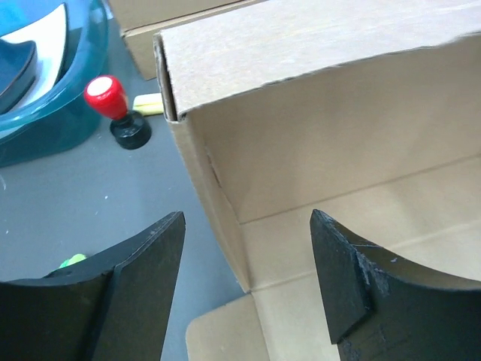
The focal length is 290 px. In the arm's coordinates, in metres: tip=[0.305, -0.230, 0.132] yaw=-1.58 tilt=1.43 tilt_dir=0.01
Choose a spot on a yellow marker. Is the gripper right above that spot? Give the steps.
Yellow marker: pixel (149, 104)
Going straight down, the gripper lands at: (260, 275)
Offset right in the picture ≈ -0.124 m
Offset up in the picture ≈ 0.191 m
Picture right, in the arm's axes = (cos(yaw), sin(yaw)) = (cos(-1.58), sin(-1.58)) = (-0.009, -1.000)
Picture up, in the arm's axes = (-sin(yaw), cos(yaw)) = (1.000, -0.009)
Move = offset right × picture right + offset up × picture up = -0.124 × (-0.009, -1.000) + 0.191 × (1.000, -0.009) = (0.192, 0.122) m
Goal = tip + move = (0.305, -0.230) + (0.192, 0.122) = (0.497, -0.108) m
Distance to move = √(0.192² + 0.122²) = 0.227 m
Lined up (within 0.02 m)? 0.227 ≥ 0.02, so no
